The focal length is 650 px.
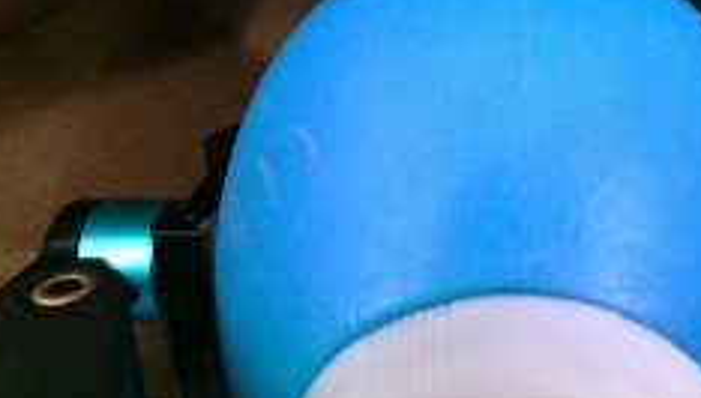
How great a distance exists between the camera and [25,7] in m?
0.136

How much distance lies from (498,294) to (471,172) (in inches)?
0.48

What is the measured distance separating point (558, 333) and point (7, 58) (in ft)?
0.394

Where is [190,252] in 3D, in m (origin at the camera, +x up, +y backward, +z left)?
(-0.007, -0.087, 0.021)

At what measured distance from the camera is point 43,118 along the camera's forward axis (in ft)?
0.413

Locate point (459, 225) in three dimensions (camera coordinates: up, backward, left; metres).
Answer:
(-0.003, -0.064, -0.011)

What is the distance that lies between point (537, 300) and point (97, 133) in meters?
0.101

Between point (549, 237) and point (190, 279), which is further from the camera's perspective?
point (190, 279)

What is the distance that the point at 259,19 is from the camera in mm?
208

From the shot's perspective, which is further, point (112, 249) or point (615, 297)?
point (112, 249)

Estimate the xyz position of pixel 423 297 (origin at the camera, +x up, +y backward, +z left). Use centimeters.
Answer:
(-1.0, -6.4, -0.7)

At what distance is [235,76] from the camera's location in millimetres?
192

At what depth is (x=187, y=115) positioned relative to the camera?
0.525ft

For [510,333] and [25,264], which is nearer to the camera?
[510,333]

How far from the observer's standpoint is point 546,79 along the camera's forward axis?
65 millimetres

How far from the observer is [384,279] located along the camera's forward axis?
65mm

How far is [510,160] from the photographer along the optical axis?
2.52 inches

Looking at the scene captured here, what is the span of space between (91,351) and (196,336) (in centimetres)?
2.3

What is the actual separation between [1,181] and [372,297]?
0.223 ft

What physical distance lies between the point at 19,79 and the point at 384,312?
0.100m

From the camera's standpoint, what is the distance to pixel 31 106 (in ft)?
0.414
